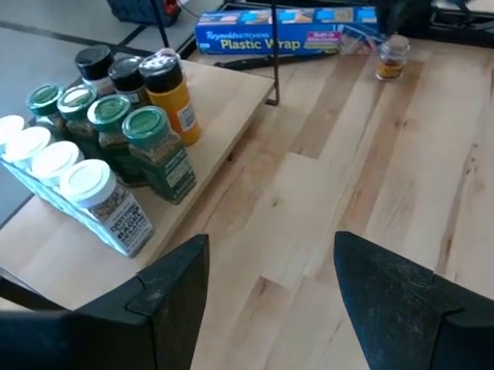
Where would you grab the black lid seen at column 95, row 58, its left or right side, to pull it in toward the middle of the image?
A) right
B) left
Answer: A)
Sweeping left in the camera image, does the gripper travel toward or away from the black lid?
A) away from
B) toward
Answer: B)
